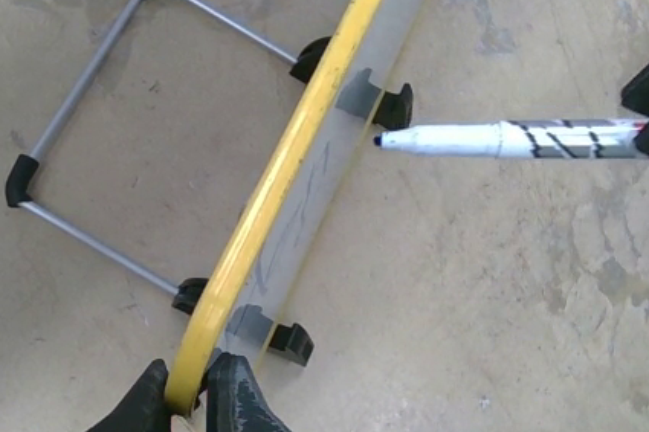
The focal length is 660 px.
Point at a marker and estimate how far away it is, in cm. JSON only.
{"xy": [510, 138], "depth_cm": 15.7}
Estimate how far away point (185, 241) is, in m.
0.342
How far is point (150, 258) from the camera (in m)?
0.336
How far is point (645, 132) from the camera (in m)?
0.149
